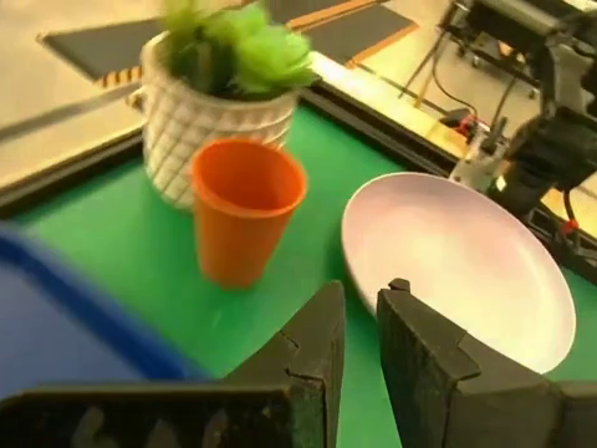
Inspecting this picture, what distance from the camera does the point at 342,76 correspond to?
0.653 m

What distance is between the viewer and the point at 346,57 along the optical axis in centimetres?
272.2

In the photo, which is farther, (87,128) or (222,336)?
(87,128)

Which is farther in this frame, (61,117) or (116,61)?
(116,61)

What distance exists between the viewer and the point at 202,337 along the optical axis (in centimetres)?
31.1

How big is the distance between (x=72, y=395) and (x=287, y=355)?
35mm

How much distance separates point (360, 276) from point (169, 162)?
0.643ft

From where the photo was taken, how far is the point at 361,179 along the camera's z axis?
0.495 metres

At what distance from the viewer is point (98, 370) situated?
0.277 meters

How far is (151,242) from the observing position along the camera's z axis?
360 millimetres

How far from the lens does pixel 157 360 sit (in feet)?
0.904

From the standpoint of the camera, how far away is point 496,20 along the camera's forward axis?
30.79 inches

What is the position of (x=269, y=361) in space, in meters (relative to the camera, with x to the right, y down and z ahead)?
(-0.005, 0.022, 0.064)

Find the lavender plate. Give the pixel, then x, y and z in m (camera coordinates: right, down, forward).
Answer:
[458,268], at (0.174, 0.048, 0.427)

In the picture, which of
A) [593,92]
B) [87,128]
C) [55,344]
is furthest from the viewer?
[87,128]

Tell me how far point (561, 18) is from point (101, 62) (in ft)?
6.652

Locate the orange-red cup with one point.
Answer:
(246,205)

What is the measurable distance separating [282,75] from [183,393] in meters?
0.315

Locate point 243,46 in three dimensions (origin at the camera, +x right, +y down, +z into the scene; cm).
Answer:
(-4.1, -13.3, 30.6)
